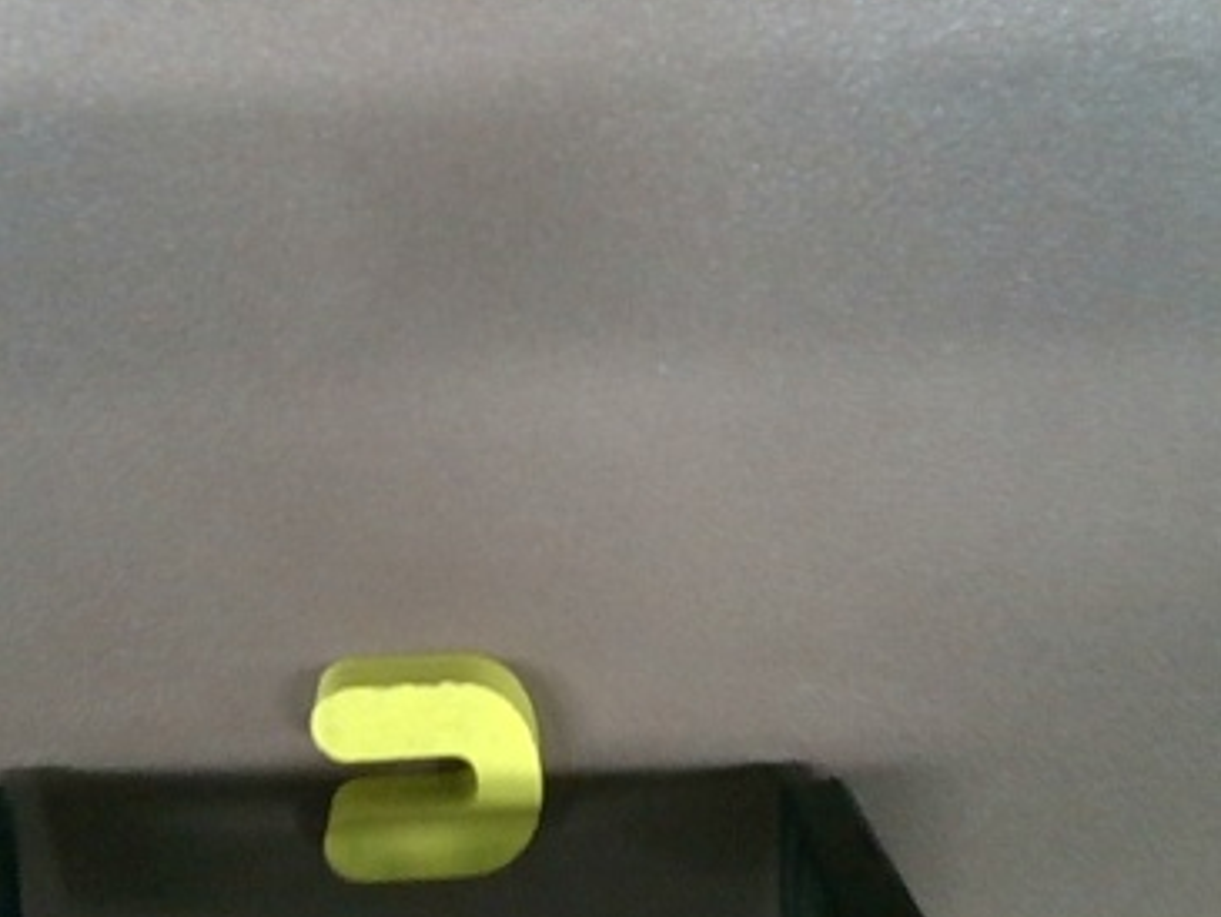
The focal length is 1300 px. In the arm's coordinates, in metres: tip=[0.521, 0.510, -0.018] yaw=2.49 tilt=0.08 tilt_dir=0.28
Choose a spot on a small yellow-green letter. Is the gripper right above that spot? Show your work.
Small yellow-green letter: pixel (503, 771)
Spot straight below the gripper: (400, 801)
Offset right in the image ≈ 0.014 m
Offset up in the image ≈ 0.018 m
Image right, in the arm's axes = (cos(yaw), sin(yaw)) = (cos(2.49), sin(2.49)) = (-0.795, 0.606)
Image up, in the arm's axes = (-sin(yaw), cos(yaw)) = (-0.606, -0.795)
Move = offset right × image right + offset up × image up = 0.014 × (-0.795, 0.606) + 0.018 × (-0.606, -0.795) = (-0.022, -0.006) m
Goal = tip + move = (0.521, 0.510) + (-0.022, -0.006) = (0.499, 0.504) m
Length of the move = √((-0.022)² + (-0.006)²) = 0.023 m
Lined up (within 0.02 m)? 0.023 ≥ 0.02, so no
